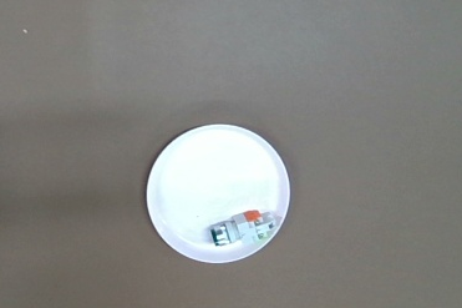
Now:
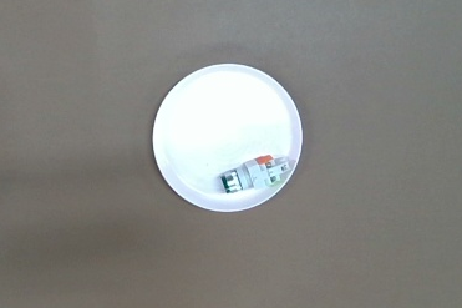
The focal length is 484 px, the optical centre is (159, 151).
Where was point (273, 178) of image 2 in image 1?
[260, 235]
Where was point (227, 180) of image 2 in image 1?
[216, 234]
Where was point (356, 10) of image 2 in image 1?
[347, 76]
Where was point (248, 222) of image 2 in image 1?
[234, 271]
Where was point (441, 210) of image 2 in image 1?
[415, 265]
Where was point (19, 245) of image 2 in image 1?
[11, 285]
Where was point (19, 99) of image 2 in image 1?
[15, 146]
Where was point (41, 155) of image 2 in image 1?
[36, 201]
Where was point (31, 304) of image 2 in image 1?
out of view
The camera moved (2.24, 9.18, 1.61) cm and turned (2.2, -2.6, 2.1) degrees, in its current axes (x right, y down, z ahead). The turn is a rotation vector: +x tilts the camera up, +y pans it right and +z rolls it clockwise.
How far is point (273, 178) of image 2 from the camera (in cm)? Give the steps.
Same point in image 1: (260, 235)
Lens distortion: small
Corrected for the turn = (260, 235) rotated by (-2.2, 2.6, -2.1) degrees = (287, 251)
Disparity in y = 251 - 178 = 73 px
Pixels from centre = 251 - 151 = 100 px
Depth = (focal length * move down - pixels from centre * move ahead) / disparity = (484 * 9.18 - 100 * 1.61) / 73 = (4443.12 - 161) / 73 = 4282.12 / 73 = 58.7 cm
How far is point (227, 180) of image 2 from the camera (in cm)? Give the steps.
Same point in image 1: (216, 234)
Lens distortion: small
Corrected for the turn = (216, 234) rotated by (-2.2, 2.6, -2.1) degrees = (242, 251)
Disparity in y = 251 - 180 = 71 px
Pixels from centre = 251 - 151 = 100 px
Depth = (focal length * move down - pixels from centre * move ahead) / disparity = (484 * 9.18 - 100 * 1.61) / 71 = (4443.12 - 161) / 71 = 4282.12 / 71 = 60.3 cm
